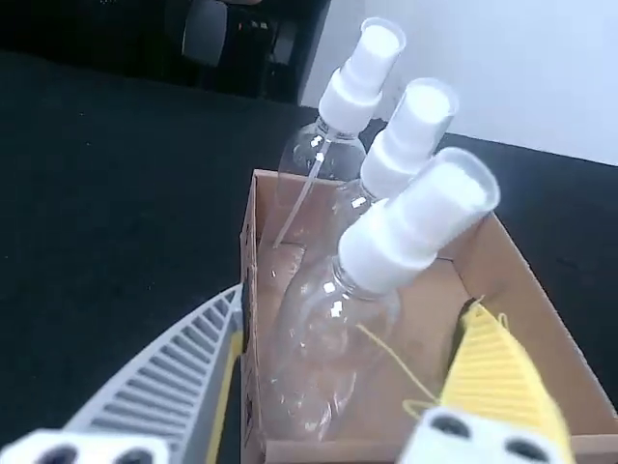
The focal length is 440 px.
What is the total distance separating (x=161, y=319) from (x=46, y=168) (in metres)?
0.14

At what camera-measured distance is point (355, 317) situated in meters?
0.16

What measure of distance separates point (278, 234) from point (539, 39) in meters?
0.87

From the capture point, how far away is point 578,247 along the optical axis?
389 millimetres

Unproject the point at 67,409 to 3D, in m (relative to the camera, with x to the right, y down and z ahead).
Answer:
(-0.099, 0.079, 0.189)

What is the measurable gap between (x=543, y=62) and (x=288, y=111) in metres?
0.69

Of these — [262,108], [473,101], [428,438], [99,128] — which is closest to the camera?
[428,438]

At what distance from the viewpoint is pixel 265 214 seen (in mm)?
269

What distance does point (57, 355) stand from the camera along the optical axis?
0.671 feet

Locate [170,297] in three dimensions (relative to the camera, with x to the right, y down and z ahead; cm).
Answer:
(-7.0, 4.0, 24.3)

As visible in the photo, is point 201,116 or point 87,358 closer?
point 87,358

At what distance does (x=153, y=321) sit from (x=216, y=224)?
0.09 m

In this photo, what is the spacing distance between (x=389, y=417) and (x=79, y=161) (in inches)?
10.15

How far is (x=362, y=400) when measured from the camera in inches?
8.84

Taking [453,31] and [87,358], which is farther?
[453,31]

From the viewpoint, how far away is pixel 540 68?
87.6cm

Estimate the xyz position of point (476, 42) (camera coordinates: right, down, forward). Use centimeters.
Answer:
(42.8, -43.6, 104.9)

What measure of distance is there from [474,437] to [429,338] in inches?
7.91

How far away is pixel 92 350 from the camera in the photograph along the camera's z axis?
210 mm

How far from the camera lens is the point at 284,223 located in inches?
10.26

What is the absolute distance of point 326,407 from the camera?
204 millimetres

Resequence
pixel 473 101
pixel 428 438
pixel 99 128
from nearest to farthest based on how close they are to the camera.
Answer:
1. pixel 428 438
2. pixel 99 128
3. pixel 473 101
